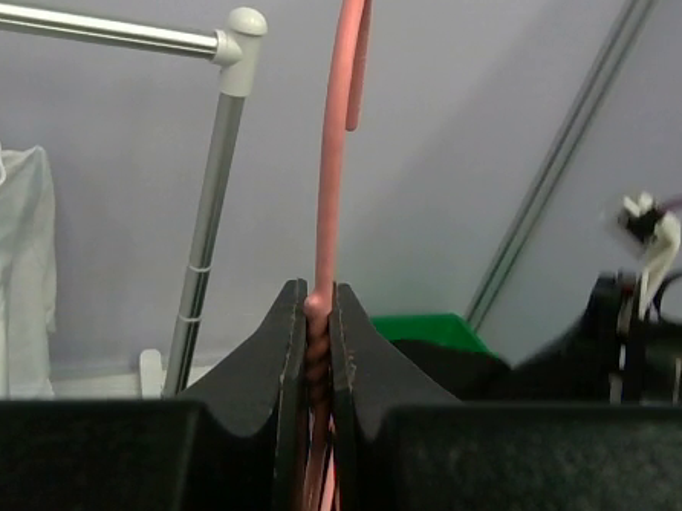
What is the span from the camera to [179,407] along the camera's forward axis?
0.034 metres

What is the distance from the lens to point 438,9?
734 millimetres

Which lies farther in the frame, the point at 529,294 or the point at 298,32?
the point at 529,294

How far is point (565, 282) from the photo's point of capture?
0.989m

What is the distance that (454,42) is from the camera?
2.534 feet

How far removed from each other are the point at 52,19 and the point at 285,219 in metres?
0.482

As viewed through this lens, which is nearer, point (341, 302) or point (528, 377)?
point (341, 302)

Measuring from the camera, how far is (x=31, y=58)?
562mm

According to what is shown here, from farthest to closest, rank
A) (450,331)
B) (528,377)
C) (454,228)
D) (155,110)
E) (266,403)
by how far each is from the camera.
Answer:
(450,331) → (454,228) → (155,110) → (528,377) → (266,403)

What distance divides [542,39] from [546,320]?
0.462m

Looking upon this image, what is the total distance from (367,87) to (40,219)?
0.416 metres

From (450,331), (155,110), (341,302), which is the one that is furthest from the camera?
(450,331)

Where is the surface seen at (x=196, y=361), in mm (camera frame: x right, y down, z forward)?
(-215, 157, 893)

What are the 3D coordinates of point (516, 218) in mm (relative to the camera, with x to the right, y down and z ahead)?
(305, -66, 1043)

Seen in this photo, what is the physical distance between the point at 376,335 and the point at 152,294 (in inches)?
28.97

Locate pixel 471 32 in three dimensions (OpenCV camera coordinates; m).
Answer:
(0.173, -0.295, 0.777)

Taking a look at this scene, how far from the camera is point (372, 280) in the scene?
0.976 m

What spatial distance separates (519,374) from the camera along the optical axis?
1.408ft

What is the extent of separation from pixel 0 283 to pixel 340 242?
503mm

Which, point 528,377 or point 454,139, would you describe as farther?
point 454,139

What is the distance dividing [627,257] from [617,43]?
1.058 ft

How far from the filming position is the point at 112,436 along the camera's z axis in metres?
0.033

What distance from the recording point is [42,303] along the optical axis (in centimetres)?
59.4
